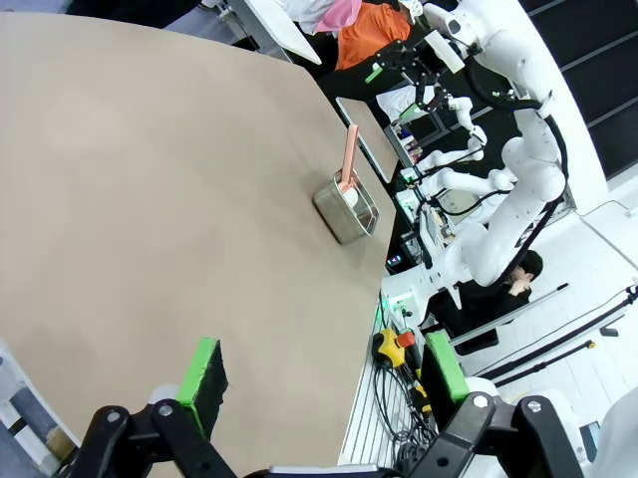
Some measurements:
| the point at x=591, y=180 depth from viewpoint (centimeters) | 369.5 |
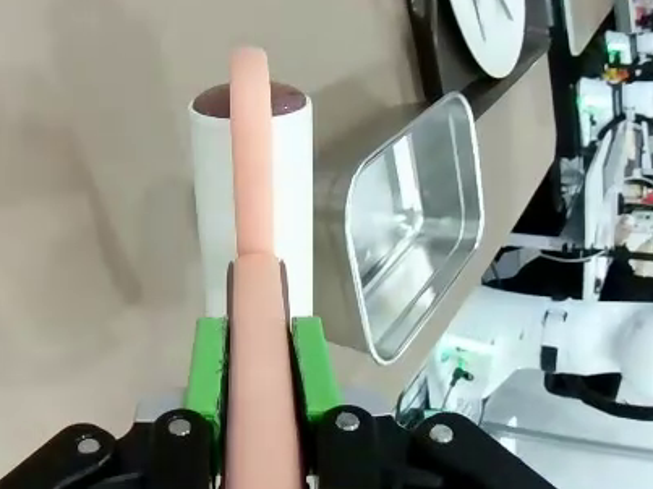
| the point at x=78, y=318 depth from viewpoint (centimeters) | 23.5 |
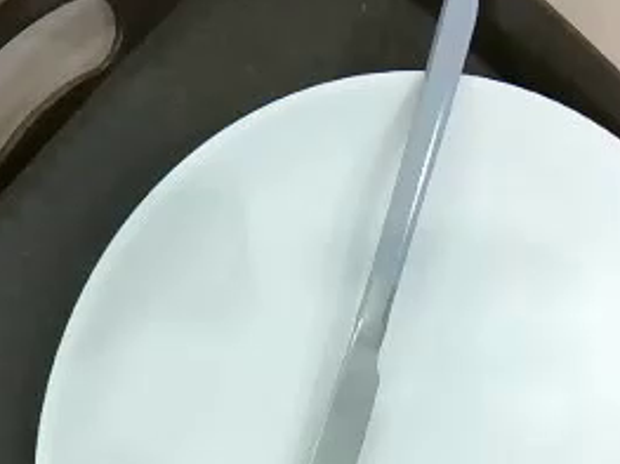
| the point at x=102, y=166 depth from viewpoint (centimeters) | 25.3 |
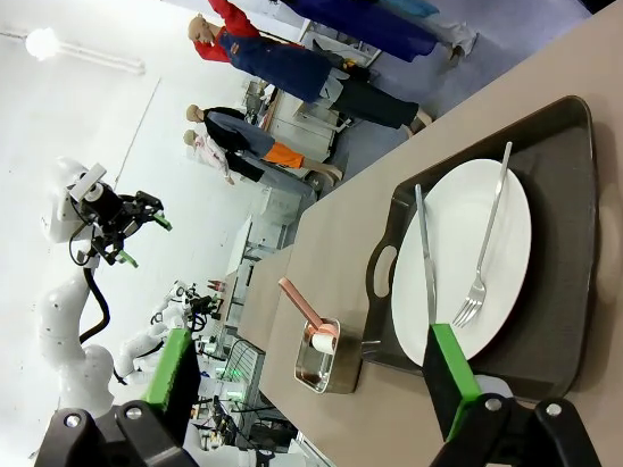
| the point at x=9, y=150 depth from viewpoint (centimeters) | 405.0 |
